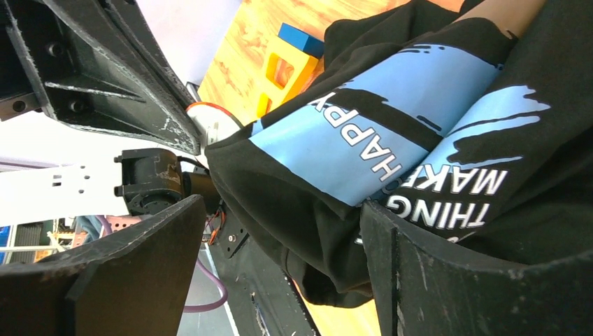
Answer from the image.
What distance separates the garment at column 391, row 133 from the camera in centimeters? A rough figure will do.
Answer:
13 cm
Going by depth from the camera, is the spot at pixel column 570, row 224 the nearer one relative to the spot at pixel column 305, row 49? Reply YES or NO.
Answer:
YES
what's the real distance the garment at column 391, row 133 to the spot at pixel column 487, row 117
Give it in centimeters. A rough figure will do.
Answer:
4 cm
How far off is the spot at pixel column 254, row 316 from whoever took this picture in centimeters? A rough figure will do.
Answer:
38 cm
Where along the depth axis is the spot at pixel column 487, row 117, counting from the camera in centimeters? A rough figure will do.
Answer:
12 cm
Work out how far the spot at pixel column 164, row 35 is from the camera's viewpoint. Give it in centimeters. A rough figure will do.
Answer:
58 cm
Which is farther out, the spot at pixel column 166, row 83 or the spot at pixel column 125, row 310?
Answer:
The spot at pixel column 166, row 83
